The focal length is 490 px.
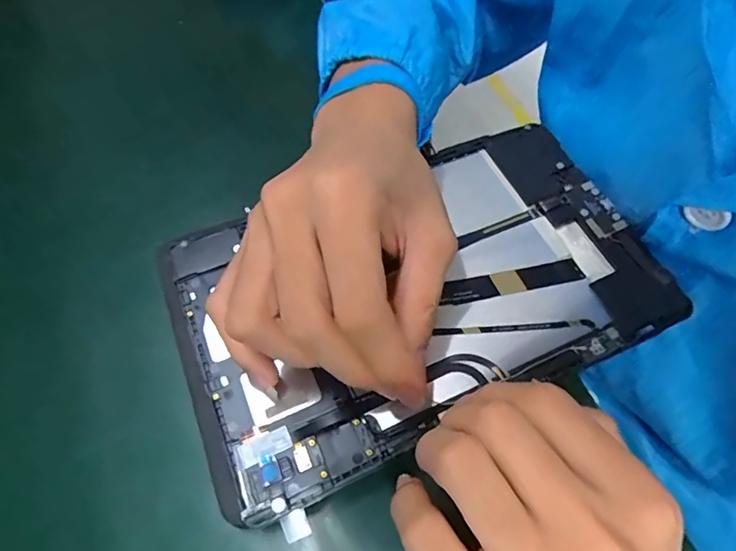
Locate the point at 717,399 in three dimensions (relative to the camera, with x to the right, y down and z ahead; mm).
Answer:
(208, 74, 281)

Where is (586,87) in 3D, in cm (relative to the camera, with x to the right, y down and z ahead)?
(13.9, -12.0, 30.7)

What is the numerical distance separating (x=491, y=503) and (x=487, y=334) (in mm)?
109

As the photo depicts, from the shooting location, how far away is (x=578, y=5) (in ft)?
0.948

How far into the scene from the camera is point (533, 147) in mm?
307

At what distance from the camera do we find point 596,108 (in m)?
0.297

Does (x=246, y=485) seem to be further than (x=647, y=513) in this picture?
Yes

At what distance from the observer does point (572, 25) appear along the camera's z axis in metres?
0.299

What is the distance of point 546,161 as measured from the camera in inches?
11.96

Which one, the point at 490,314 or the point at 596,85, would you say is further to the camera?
the point at 596,85

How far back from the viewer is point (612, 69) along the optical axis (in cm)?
28.8

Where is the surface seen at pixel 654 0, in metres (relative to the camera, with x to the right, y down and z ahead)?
(0.154, -0.148, 0.257)

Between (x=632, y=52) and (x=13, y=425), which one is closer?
(x=632, y=52)

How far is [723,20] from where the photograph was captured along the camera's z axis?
205 millimetres

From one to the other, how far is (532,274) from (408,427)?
0.107 metres

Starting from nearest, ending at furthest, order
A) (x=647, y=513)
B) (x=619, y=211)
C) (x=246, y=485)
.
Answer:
(x=647, y=513)
(x=246, y=485)
(x=619, y=211)

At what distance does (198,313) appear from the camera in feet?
0.827

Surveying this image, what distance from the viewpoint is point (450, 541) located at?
0.486ft

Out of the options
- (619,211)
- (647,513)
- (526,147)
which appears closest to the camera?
(647,513)

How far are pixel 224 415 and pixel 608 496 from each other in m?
0.160

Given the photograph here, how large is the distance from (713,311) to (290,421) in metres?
0.240

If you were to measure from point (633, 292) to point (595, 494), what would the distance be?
0.451 ft

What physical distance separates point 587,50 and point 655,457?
29.7 cm
